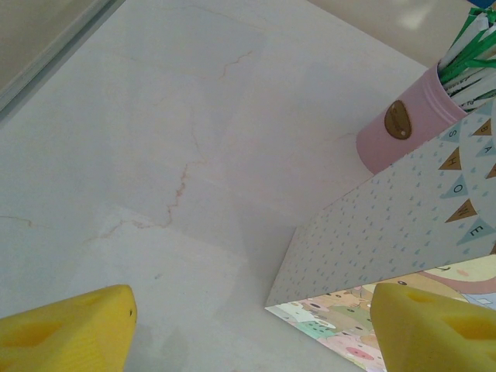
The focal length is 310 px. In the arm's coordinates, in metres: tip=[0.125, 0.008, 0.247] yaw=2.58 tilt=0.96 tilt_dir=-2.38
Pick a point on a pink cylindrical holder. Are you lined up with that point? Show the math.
Pink cylindrical holder: pixel (424, 110)
Where the gripper would land, going straight down: (171, 327)
Gap right in the image ≈ 0.263 m
Gap up in the image ≈ 0.237 m
Image right, in the arm's axes = (cos(yaw), sin(yaw)) = (cos(2.58), sin(2.58)) = (-0.846, 0.533)
Image up, in the arm's axes = (-sin(yaw), cos(yaw)) = (-0.533, -0.846)
Move = gap right · image right + gap up · image up = 0.263 · (-0.846, 0.533) + 0.237 · (-0.533, -0.846) = (-0.349, -0.060) m
New position = tip + move = (0.125, 0.008) + (-0.349, -0.060) = (-0.224, -0.052) m
Distance to move = √((-0.349)² + (-0.060)²) = 0.354 m
Lined up (within 0.02 m)? 0.354 ≥ 0.02, so no
